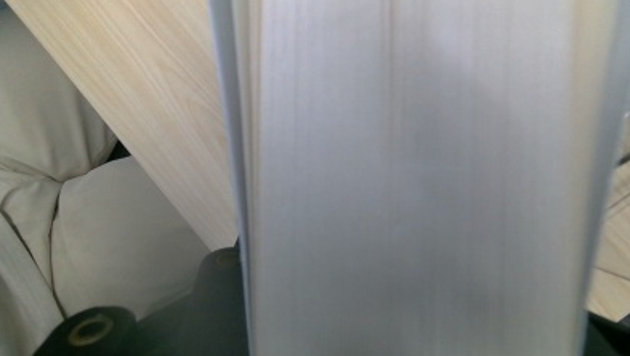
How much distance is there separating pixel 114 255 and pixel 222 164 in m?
0.19

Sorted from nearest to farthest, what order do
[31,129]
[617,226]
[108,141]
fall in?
[617,226] → [31,129] → [108,141]

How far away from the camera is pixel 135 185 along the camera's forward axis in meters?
0.41

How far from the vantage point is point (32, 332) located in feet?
1.19

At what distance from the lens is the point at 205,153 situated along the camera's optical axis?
307mm

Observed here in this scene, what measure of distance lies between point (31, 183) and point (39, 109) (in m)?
0.09

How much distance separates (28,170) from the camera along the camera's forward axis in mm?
408

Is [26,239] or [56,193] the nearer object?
[26,239]

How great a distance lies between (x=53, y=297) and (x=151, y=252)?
11.2 cm

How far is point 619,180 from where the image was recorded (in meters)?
0.28

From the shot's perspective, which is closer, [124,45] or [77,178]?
[124,45]

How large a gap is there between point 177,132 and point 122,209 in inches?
6.03

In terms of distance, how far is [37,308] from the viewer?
14.42 inches

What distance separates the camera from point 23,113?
40.1 centimetres

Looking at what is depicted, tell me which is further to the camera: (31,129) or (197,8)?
(31,129)

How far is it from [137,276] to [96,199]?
0.10m

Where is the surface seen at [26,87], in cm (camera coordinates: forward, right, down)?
(40.1, -33.3, -10.5)

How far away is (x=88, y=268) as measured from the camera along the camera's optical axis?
38.2 cm

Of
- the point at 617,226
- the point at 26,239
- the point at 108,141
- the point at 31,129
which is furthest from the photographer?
the point at 108,141

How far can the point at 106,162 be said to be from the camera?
488 millimetres

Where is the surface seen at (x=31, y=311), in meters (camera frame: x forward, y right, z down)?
(0.364, -0.300, 0.142)

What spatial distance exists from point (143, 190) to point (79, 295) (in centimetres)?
13.4

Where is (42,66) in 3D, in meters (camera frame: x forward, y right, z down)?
(0.404, -0.317, -0.129)
